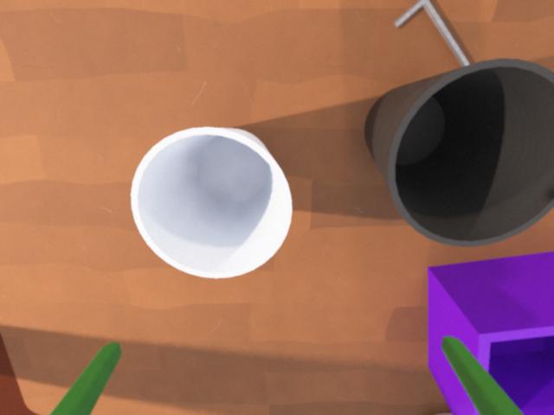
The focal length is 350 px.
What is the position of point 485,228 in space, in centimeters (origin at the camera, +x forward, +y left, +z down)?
(16.9, -10.0, 1.0)

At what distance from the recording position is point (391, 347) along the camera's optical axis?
31.3 centimetres

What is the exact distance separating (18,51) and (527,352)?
460 mm

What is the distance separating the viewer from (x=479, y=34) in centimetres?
22.4

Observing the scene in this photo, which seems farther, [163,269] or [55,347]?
[55,347]

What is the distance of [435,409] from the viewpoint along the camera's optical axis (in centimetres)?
33.9

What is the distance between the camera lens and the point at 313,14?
0.221 meters

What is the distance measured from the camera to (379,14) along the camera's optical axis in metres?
0.221

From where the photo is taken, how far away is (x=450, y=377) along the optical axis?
26.7 centimetres

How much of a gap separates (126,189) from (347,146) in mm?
166

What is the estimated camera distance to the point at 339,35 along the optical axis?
0.225m

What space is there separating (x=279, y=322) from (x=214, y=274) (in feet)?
0.441

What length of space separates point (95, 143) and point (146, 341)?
17.7cm

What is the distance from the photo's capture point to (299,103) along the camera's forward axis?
0.240 meters

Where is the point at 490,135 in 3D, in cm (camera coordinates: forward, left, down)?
(19.7, -12.0, -4.1)

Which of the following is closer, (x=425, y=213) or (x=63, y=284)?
(x=425, y=213)

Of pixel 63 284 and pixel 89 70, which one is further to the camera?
pixel 63 284
